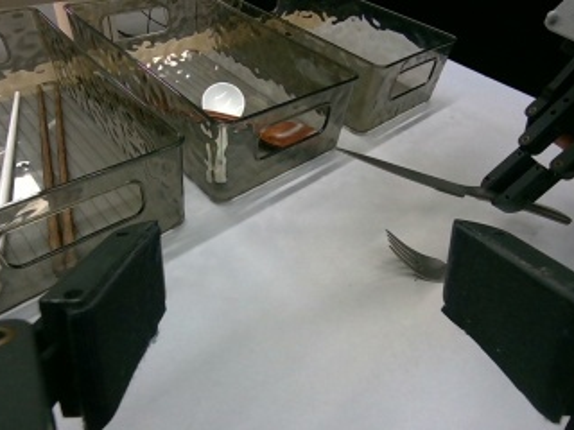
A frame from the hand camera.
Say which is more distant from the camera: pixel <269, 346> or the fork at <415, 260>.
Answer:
fork at <415, 260>
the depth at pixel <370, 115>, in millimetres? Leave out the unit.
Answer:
402
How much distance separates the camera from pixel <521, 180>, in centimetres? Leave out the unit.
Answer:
27.7
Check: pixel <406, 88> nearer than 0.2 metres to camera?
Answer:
no
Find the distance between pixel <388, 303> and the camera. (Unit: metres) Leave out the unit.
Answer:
0.272
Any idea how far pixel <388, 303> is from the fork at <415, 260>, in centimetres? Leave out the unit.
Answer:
4.6
